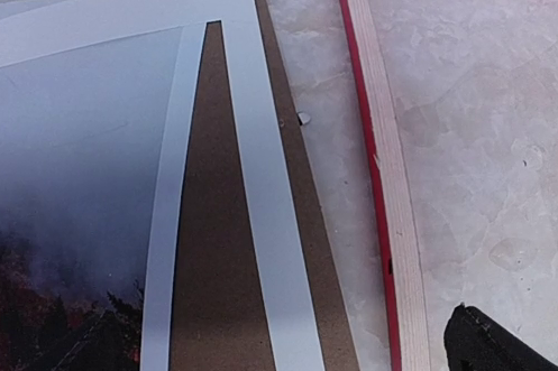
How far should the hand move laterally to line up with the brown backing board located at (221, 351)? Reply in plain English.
1.2 in left to line up with the brown backing board located at (221, 351).
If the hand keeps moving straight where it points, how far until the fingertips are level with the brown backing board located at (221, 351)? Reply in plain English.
2.3 in along the approach axis.
